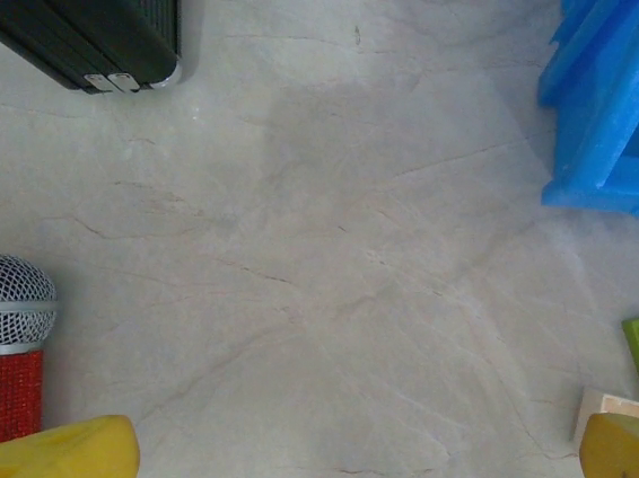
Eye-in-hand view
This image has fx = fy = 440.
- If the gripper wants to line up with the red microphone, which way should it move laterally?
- Left.
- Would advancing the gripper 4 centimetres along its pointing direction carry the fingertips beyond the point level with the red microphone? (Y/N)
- N.
